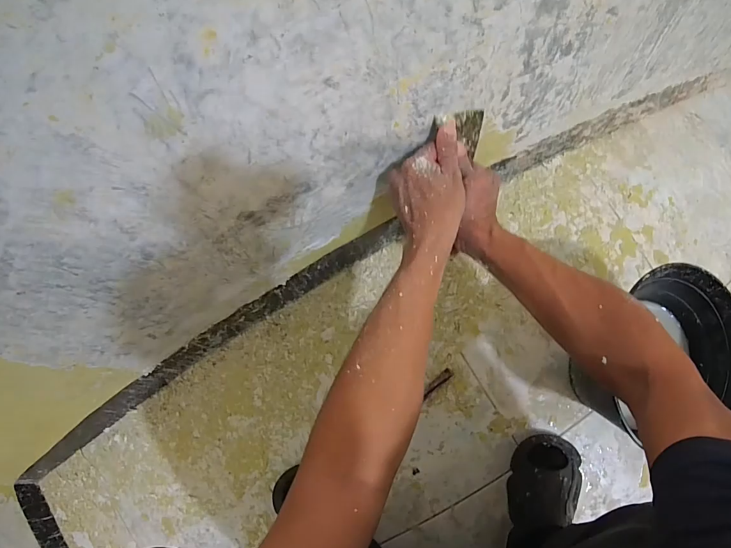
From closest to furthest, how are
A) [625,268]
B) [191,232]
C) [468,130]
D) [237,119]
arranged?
1. [237,119]
2. [191,232]
3. [468,130]
4. [625,268]

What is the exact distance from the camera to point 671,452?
175 mm

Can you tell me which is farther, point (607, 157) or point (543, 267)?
point (607, 157)

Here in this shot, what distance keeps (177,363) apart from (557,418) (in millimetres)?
644

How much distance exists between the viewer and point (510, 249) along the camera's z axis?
0.376 m

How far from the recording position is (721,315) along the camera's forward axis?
0.357m

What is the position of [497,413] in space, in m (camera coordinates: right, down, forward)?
(0.207, 0.218, 0.563)

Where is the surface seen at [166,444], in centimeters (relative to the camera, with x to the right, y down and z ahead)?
(-38.6, 31.1, 62.4)

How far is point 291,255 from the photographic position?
50.2cm

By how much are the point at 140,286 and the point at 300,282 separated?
0.889 feet

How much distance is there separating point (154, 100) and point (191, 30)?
0.169ft

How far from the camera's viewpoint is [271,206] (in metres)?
0.382

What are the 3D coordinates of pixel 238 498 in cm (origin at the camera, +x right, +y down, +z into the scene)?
(-23.4, 39.0, 58.8)

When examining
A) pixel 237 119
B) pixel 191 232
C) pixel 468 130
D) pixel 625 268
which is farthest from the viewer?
pixel 625 268

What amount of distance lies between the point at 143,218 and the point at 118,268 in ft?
0.232

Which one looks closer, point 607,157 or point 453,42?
point 453,42

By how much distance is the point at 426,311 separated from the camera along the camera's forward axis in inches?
14.03

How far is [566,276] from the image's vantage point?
12.98 inches

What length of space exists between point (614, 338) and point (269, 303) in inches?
19.03

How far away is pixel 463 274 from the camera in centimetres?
62.6

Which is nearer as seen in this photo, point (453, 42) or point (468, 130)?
point (453, 42)

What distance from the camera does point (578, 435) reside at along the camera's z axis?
1.745 feet

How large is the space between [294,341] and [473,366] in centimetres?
29.4
